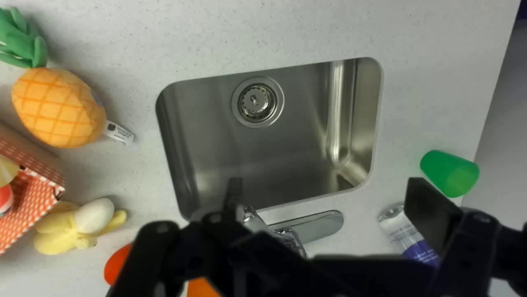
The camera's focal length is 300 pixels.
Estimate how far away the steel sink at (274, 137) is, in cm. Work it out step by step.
Physical span ≈ 37.3 cm
Opposite edges: (165, 153), (376, 124)
Span in the image = √((376 - 165)² + (153 - 124)²) = 213 px
Depth = focal length · physical span / span in the image = 300 · 37.3 / 213 = 52.5 cm
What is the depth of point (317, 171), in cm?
62.0
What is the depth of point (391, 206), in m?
0.659
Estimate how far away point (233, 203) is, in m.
0.128
